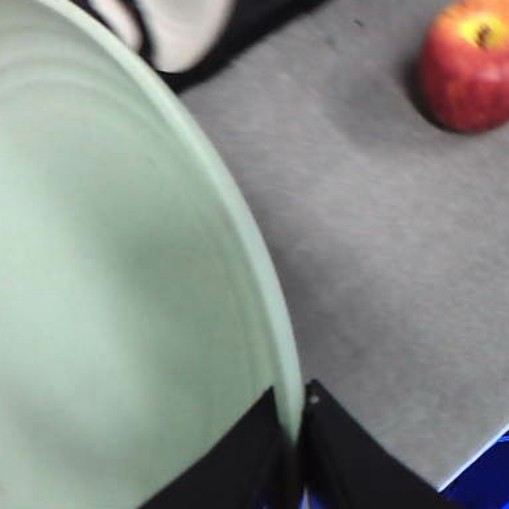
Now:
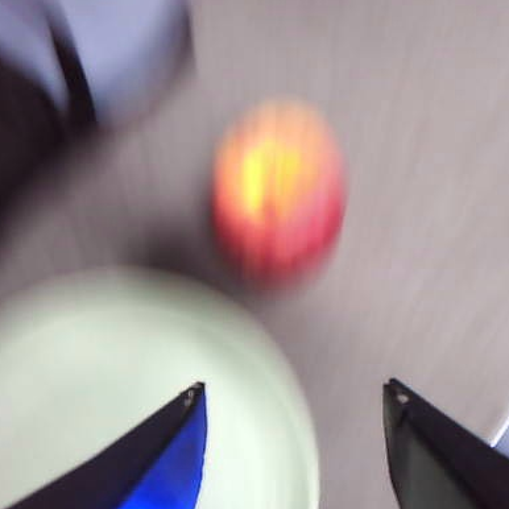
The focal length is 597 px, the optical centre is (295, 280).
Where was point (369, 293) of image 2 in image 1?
out of view
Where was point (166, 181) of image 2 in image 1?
[369, 61]
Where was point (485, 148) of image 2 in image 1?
out of view
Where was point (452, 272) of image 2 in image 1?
out of view
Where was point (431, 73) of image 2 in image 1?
out of view
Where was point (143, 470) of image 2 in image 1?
on the gripper
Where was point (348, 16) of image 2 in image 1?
out of view
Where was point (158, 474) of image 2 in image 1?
on the gripper
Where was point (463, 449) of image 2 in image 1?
on the gripper
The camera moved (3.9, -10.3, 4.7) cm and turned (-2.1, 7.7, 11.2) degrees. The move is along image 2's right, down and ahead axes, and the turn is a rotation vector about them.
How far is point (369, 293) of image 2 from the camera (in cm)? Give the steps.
Same point in image 1: out of view, so can't triangulate
Depth by eye: about 32.6 cm
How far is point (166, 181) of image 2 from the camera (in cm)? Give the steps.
Same point in image 1: (369, 61)
Lens distortion: small
Without the rotation = (369, 61) rotated by (2.1, -7.7, -11.2) degrees = (243, 34)
Shift in y = 34 - 181 = -147 px
Pixels from centre = 34 - 280 = -246 px
Depth = (focal length * move down - pixels from centre * move ahead) / shift = (597 * (-10.3) - (-246) * 4.7) / (-147) = (-6149.1 - (-1156.2)) / (-147) = -4992.9 / (-147) = 34.0 cm
